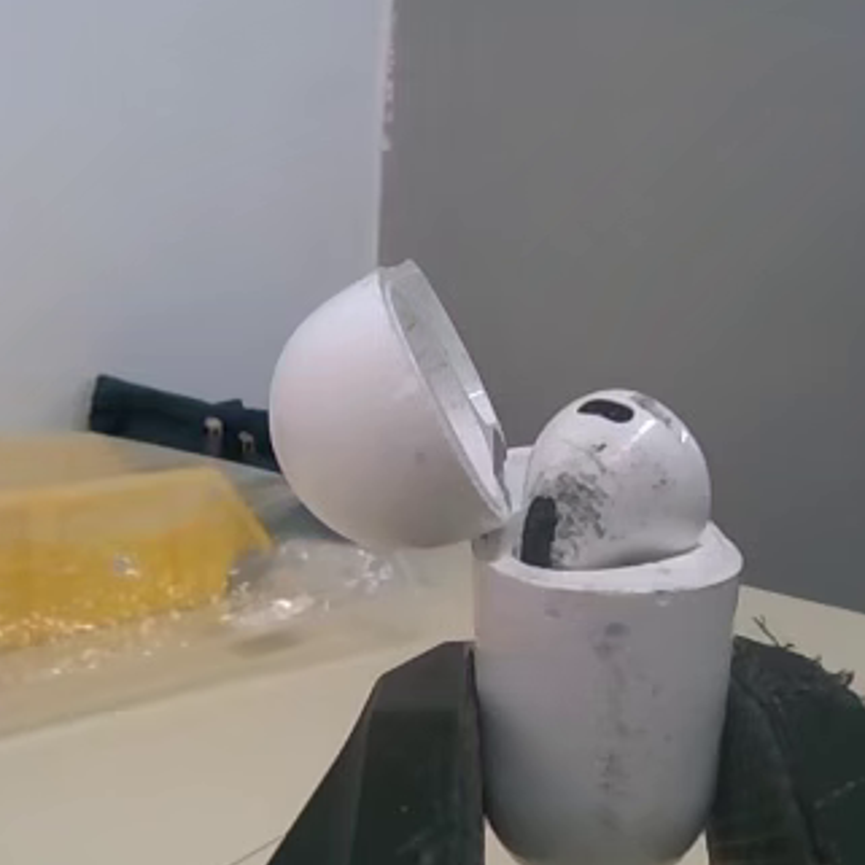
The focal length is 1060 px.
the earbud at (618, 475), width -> 14 mm
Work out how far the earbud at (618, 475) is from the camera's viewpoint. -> 78 mm
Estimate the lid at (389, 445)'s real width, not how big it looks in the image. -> 16 mm
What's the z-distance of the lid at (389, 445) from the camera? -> 74 mm
